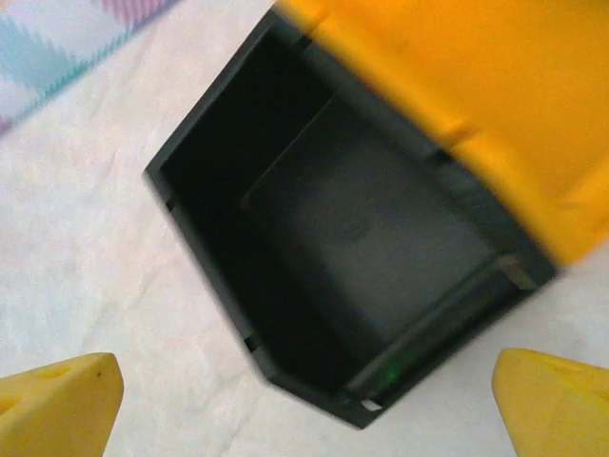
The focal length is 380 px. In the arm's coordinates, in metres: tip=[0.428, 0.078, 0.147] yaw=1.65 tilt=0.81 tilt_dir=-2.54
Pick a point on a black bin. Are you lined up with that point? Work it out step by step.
Black bin: at (200, 219)
Where the gripper would land if lowered straight down: (399, 343)
Gap right in the image ≈ -0.103 m
Gap up in the image ≈ 0.066 m
Image right, in the arm's axes = (cos(yaw), sin(yaw)) = (cos(1.65), sin(1.65)) = (-0.079, 0.997)
Image up, in the arm's axes = (-sin(yaw), cos(yaw)) = (-0.997, -0.079)
Move = gap right × image right + gap up × image up = -0.103 × (-0.079, 0.997) + 0.066 × (-0.997, -0.079) = (-0.058, -0.108) m
Target = tip + move = (0.428, 0.078) + (-0.058, -0.108) = (0.370, -0.030) m
Length of the move = √((-0.058)² + (-0.108)²) = 0.123 m
Lined up (within 0.02 m)? 0.123 ≥ 0.02, so no
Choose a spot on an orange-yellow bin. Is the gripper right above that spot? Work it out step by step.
Orange-yellow bin: at (476, 76)
Where the gripper would land if lowered straight down: (399, 343)
Gap right in the image ≈ 0.045 m
Gap up in the image ≈ 0.143 m
Image right, in the arm's axes = (cos(yaw), sin(yaw)) = (cos(1.65), sin(1.65)) = (-0.079, 0.997)
Image up, in the arm's axes = (-sin(yaw), cos(yaw)) = (-0.997, -0.079)
Move = gap right × image right + gap up × image up = 0.045 × (-0.079, 0.997) + 0.143 × (-0.997, -0.079) = (-0.146, 0.034) m
Target = tip + move = (0.428, 0.078) + (-0.146, 0.034) = (0.282, 0.112) m
Length of the move = √((-0.146)² + 0.034²) = 0.150 m
Lined up (within 0.02 m)? 0.150 ≥ 0.02, so no
